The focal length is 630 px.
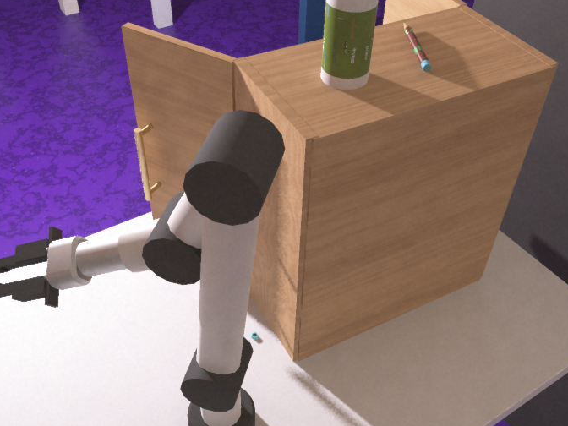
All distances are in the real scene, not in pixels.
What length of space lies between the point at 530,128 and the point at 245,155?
1.693 feet

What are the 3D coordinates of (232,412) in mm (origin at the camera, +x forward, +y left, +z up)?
(832, 67, -263)

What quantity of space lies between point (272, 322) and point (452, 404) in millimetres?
296

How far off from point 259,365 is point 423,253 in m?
0.302

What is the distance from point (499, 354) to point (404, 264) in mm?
219

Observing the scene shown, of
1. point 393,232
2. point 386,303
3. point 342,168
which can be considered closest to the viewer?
point 342,168

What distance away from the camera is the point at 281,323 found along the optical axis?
37.74 inches

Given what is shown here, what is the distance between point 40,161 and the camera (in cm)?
267.3

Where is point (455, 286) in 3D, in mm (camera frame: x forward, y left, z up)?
(1066, -290, -124)

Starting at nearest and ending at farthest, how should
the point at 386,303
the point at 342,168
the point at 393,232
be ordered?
the point at 342,168 < the point at 393,232 < the point at 386,303

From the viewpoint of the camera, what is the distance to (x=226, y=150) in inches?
20.70

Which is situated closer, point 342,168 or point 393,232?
point 342,168

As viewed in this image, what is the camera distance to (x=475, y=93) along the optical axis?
767 mm

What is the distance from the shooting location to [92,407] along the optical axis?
905 mm

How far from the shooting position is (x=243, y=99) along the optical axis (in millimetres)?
810

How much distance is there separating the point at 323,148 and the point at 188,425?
1.414 ft

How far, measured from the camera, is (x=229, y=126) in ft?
1.808

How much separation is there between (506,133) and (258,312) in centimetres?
47.4

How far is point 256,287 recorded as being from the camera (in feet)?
3.347

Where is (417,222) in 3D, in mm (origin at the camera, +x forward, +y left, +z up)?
(885, -187, -14)

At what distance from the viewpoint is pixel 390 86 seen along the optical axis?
2.509 feet
